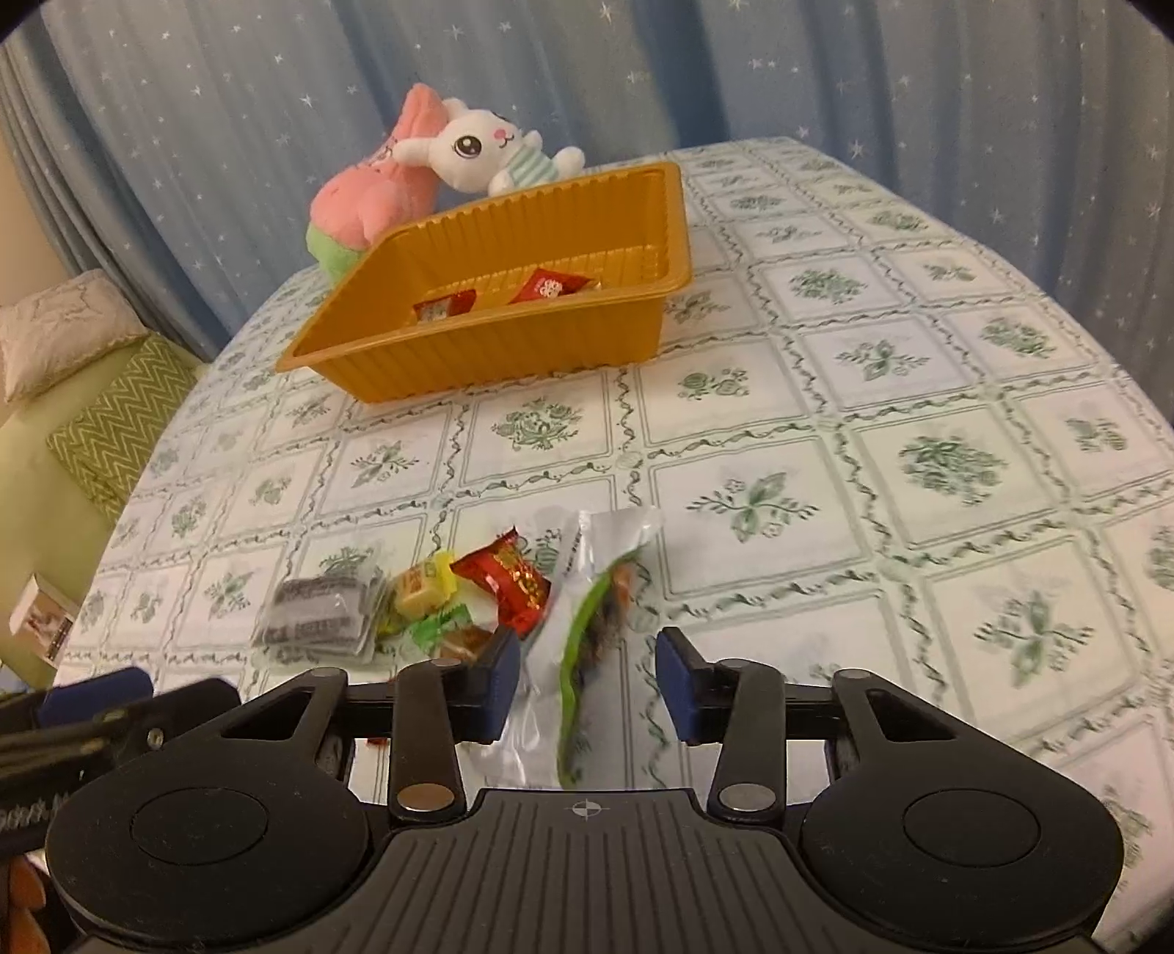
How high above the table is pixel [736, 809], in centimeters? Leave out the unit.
11.8
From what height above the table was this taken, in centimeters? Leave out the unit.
18.4
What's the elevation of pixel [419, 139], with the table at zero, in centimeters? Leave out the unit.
13.1
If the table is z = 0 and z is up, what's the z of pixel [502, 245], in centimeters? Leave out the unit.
2.9
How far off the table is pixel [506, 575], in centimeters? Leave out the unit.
1.6
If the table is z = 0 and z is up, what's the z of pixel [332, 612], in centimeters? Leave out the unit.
2.4
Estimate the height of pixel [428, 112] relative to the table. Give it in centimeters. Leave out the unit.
15.6
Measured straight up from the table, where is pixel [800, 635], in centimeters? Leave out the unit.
0.0
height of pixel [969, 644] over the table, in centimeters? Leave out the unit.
0.0
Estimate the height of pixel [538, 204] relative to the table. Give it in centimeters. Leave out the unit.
5.7
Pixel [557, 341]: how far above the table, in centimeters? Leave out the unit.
2.7
